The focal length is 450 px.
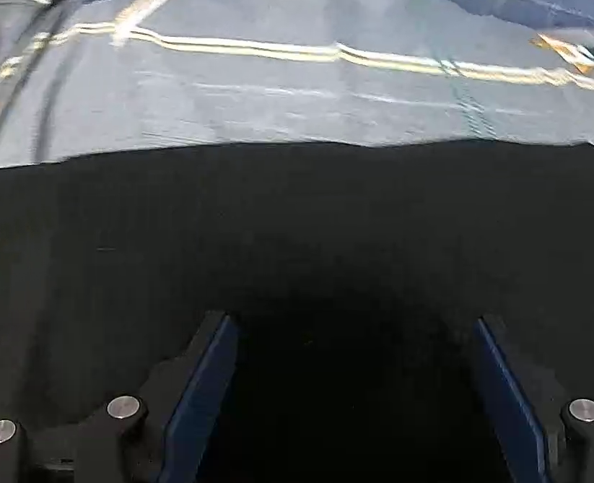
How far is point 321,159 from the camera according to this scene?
0.608 feet

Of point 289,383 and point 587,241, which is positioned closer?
point 289,383

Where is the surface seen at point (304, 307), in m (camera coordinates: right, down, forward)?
(0.002, 0.022, 0.147)

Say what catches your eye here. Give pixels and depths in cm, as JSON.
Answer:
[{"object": "grey-blue patterned bedsheet", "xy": [286, 84], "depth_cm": 23.8}]

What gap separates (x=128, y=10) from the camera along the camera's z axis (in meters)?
0.302

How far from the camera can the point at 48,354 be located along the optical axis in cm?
13.3

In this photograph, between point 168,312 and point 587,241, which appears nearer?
point 168,312

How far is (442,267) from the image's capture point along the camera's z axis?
0.159 meters

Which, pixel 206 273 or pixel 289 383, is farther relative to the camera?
pixel 206 273

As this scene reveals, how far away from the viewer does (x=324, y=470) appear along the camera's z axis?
0.121 meters

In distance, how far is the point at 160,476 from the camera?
66 millimetres

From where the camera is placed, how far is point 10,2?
0.268m

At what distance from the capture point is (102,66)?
24.6 cm

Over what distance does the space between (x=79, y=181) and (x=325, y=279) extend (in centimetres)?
11.4

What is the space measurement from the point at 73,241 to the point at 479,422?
15.9 cm

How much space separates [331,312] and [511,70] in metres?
0.242

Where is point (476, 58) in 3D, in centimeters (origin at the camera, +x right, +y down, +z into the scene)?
(12.7, -13.1, 28.2)
